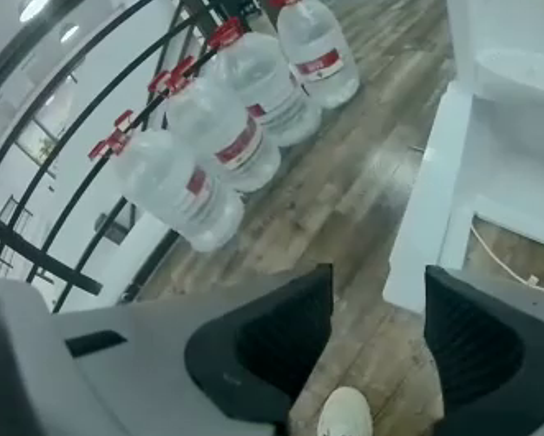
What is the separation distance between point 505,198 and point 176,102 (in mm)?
979

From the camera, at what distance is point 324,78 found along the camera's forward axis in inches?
35.50

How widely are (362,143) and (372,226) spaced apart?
1.089 feet

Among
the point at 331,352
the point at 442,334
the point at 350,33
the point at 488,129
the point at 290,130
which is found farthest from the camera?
the point at 350,33

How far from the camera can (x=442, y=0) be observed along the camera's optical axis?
99.1 centimetres

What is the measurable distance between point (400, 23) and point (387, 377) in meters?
1.784

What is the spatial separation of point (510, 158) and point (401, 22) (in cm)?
140.8

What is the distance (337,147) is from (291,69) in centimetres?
40.8

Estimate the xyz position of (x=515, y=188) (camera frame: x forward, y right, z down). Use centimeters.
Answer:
(36.7, 51.5, -3.2)

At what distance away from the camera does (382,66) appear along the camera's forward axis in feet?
3.203

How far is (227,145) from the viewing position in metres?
0.854

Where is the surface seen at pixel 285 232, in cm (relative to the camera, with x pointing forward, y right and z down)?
(84.8, 4.2, 4.9)

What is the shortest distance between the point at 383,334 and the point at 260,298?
1.846ft

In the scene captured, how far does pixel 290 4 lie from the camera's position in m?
0.728

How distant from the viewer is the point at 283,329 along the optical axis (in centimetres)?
8.2

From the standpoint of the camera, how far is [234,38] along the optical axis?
0.764m

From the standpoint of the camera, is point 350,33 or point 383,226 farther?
point 350,33

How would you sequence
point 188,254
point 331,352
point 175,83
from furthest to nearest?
point 188,254, point 175,83, point 331,352

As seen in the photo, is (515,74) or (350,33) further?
(350,33)

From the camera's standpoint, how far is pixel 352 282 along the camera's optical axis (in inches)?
24.82

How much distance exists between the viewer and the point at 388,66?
0.948m

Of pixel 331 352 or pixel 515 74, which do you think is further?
pixel 331 352

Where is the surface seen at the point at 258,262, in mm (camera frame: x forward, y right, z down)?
(863, -44, 143)
